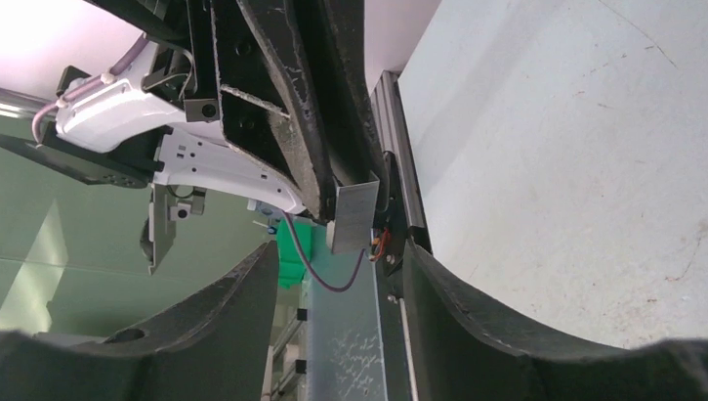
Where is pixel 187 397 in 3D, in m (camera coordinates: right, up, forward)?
(-0.025, -0.030, 0.063)

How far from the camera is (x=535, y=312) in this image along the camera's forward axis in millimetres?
354

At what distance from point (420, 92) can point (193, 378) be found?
0.633 metres

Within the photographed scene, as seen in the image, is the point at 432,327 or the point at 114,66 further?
the point at 114,66

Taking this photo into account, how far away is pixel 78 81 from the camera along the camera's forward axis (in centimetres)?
41.3

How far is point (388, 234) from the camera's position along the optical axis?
62.8cm

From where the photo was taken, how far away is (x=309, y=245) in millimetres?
1088

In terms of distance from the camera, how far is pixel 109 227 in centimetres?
160.1

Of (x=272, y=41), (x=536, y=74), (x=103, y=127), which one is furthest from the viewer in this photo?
(x=536, y=74)

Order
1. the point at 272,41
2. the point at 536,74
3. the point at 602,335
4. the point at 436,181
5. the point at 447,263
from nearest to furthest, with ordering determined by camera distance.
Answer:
the point at 272,41
the point at 602,335
the point at 536,74
the point at 447,263
the point at 436,181

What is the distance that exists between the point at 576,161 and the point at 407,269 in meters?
0.265

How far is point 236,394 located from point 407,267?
0.224ft

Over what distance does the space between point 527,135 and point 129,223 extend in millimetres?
1598

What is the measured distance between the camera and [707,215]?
246 mm

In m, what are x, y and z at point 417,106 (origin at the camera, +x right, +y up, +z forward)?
(0.098, 0.146, 0.655)

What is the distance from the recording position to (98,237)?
1.613 m

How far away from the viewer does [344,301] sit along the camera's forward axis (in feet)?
2.582

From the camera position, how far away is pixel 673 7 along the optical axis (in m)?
0.290

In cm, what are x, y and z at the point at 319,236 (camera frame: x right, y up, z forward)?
(-8.6, -8.9, 105.0)

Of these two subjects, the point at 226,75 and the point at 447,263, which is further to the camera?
the point at 447,263

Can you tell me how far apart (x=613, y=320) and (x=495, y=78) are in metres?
0.286

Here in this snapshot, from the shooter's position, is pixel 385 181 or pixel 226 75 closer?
pixel 385 181

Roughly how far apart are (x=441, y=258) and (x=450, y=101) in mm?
209
